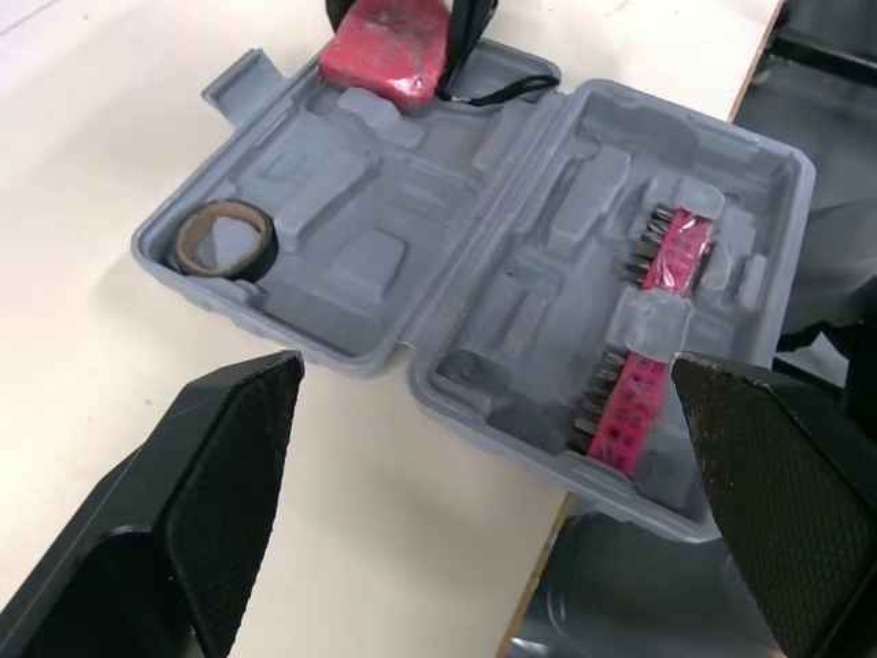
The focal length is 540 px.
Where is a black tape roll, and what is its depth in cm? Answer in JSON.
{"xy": [256, 261], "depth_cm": 22.4}
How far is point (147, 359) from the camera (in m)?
0.21
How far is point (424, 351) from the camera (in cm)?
19.7
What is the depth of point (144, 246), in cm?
22.0
